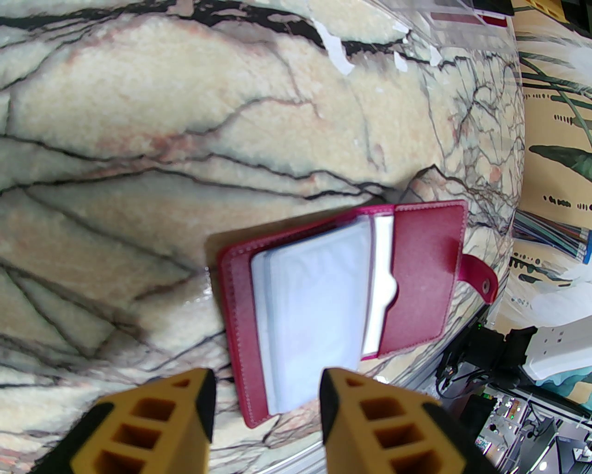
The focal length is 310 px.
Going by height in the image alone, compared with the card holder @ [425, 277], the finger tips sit lower.
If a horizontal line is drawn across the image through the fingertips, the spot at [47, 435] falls below it.
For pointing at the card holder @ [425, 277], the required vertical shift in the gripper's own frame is down.
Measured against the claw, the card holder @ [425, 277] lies right.
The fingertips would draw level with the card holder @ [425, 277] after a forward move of 0.073 m.
